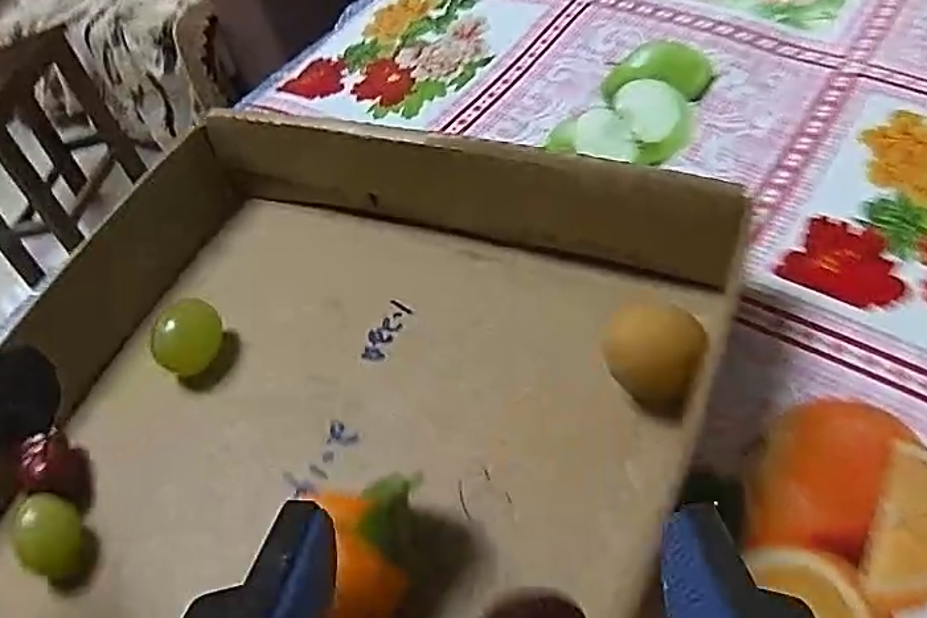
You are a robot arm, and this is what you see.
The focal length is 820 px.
If this photo were flipped upside down, would the smaller green grape at [48, 537] appear below the tan round fruit at [652, 348]?
a: no b: yes
Answer:
a
Which side should I shove the tan round fruit at [652, 348] from, right or left, so it slides out of the frame across the more distant side edge?
a: left b: right
Answer:
b
Of the smaller green grape at [48, 537] or the tan round fruit at [652, 348], which one would someone be wrong to call the one on the left in this photo?
a: the smaller green grape b: the tan round fruit
Answer:
b
If the image were flipped top to bottom before planning, on which side, right or left, would the smaller green grape at [48, 537] appear?
a: left b: right
Answer:
a
Scanning the photo from top to bottom, do you reach the smaller green grape at [48, 537] after the tan round fruit at [652, 348]?
a: no b: yes
Answer:
b
